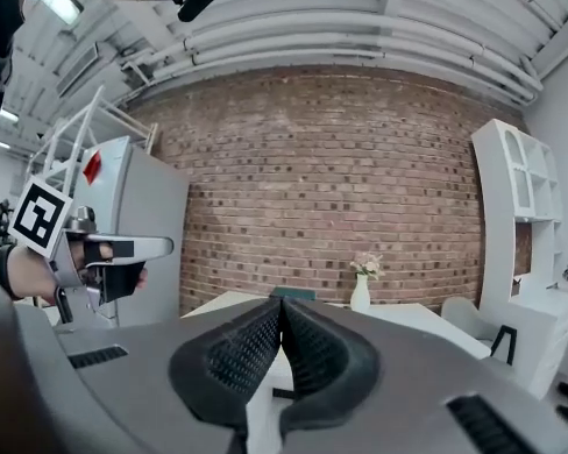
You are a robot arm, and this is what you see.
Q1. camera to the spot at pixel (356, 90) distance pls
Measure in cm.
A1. approximately 110.8 cm

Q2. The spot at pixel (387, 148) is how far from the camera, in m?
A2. approximately 1.056 m

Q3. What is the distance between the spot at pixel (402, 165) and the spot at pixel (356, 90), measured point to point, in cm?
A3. approximately 71.3 cm

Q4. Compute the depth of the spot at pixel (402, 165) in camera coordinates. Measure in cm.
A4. approximately 103.6 cm

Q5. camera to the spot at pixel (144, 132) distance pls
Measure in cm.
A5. approximately 122.4 cm

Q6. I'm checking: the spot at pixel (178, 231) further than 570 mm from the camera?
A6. yes

